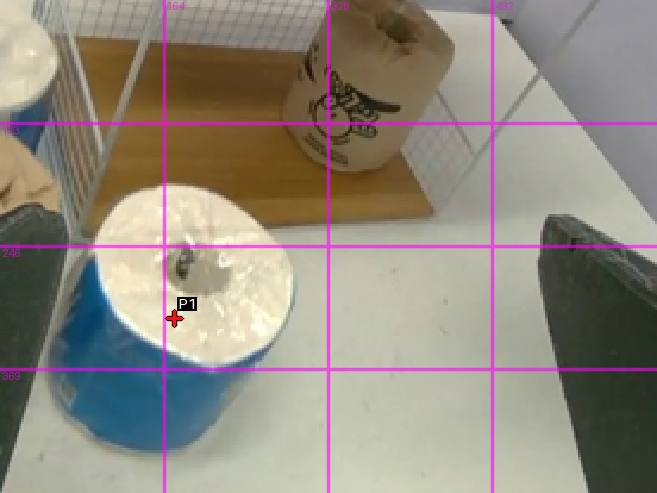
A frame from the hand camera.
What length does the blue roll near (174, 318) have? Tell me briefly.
Estimated 14 centimeters.
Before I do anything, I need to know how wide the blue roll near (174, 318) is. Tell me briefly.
Approximately 10 centimeters.
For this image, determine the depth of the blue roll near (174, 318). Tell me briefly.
That's 40 centimeters.
